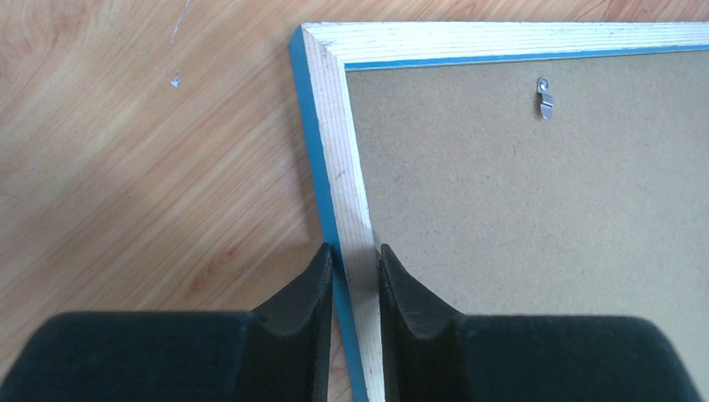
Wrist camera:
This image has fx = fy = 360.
whats closer to the camera pixel (452, 43) or pixel (569, 177)
Answer: pixel (452, 43)
whats closer to the camera pixel (22, 149) or pixel (275, 65)
Answer: pixel (22, 149)
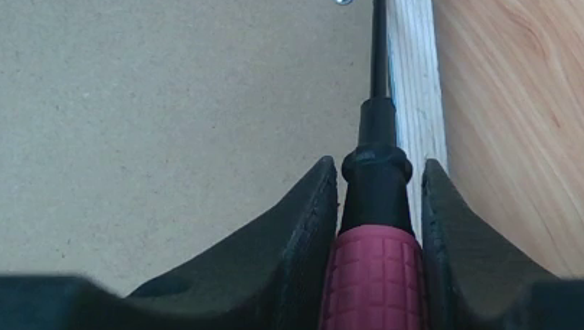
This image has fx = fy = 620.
whats closer to the camera pixel (303, 212) or pixel (276, 107)
Answer: pixel (303, 212)
